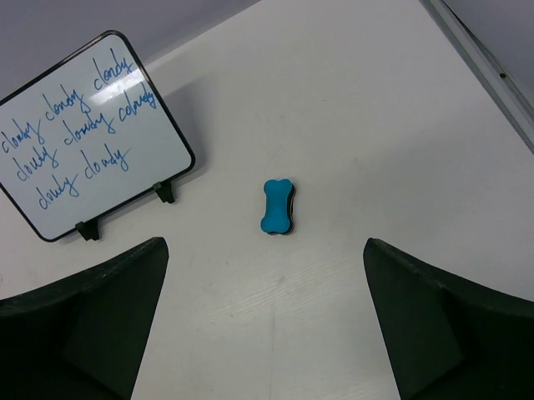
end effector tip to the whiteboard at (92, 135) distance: 0.420 metres
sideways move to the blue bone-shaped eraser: right: 0.018 metres
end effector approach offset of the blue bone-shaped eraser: 0.163 metres
